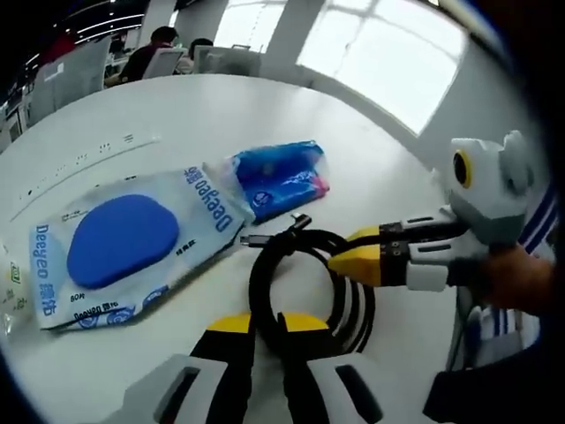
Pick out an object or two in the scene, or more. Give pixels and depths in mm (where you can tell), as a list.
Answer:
- round white table [212,115]: 313 mm
- blue plastic tissue packet [281,177]: 218 mm
- blue oval lid [124,238]: 118 mm
- coiled black cable [304,283]

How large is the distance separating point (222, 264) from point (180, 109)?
0.347m

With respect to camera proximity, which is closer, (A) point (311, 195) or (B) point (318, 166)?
(A) point (311, 195)

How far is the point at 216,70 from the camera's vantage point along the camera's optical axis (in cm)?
91.0

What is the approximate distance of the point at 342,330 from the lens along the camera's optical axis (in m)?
0.121

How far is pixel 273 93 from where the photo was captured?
0.561 metres

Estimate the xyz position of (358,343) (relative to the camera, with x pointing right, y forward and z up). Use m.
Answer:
(0.065, 0.116, -0.095)

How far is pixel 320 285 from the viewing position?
166mm

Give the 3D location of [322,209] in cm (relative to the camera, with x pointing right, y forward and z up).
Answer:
(5.8, 23.3, 1.6)

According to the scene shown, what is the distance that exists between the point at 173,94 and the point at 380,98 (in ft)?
7.196

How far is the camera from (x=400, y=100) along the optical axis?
4.583 feet

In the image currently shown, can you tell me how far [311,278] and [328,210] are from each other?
10.3cm

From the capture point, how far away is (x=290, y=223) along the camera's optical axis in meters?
0.202

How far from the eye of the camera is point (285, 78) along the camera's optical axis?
2206 millimetres

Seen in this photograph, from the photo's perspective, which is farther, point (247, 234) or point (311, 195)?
point (311, 195)

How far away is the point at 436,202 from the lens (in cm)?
48.7

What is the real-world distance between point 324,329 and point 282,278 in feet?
0.265

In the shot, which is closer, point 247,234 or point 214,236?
point 214,236
